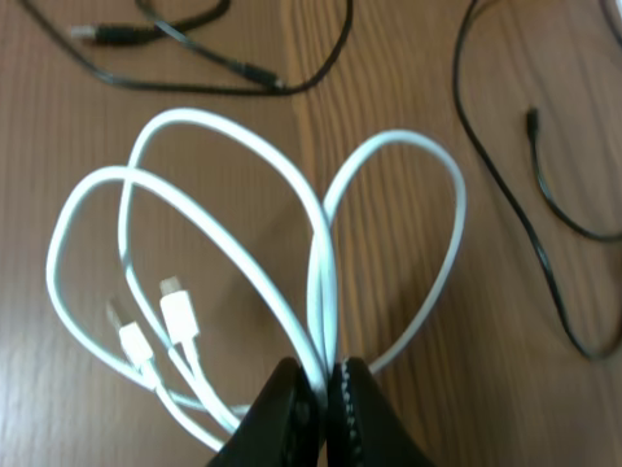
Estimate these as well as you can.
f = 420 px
> How long would a straight line from pixel <446, 401> to pixel <428, 302> be? [cm] Just the number.
6.1
> Tell me the distance between the camera and pixel <401, 417>. [cm] Just the number.
24.8
> Let me know the depth of pixel <446, 401>. [cm] Just the number.
25.8
> Can you tell how far pixel <4, 148> is from the camera? [cm] Just the number.
23.1
> Find the distance between pixel <16, 23> and the camera. [cm] Just the number.
25.0
> Checking: how far is pixel <403, 372> from my camera right now? [cm] Just the number.
25.5
> Tell me the distance between pixel <436, 331> and pixel <401, 417>. [cm] Just the number.
5.7
